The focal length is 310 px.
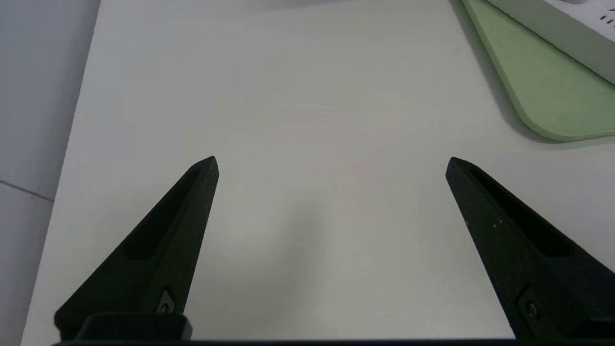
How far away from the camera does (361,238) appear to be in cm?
24.4

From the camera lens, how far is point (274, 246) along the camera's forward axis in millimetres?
248

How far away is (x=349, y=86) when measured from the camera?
0.30m

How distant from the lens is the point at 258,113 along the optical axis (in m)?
0.30

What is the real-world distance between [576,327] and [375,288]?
173mm

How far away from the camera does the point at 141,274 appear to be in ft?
0.23

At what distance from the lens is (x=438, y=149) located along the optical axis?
26.8 cm

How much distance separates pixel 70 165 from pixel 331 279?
273mm

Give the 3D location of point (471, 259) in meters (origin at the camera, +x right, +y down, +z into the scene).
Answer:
(0.123, 0.063, 0.229)

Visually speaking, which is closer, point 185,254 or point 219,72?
point 185,254

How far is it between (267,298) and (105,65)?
319 millimetres

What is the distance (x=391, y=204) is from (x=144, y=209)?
214 millimetres

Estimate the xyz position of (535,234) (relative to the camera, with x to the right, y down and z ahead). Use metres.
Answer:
(0.061, 0.016, 0.082)

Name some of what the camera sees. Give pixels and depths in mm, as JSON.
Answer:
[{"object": "bare bench", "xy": [308, 96], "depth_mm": 305}]

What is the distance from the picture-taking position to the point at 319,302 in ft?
0.75

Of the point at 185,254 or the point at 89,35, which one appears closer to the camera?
the point at 185,254

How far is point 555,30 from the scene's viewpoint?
0.29 meters

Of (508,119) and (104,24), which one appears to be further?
(104,24)
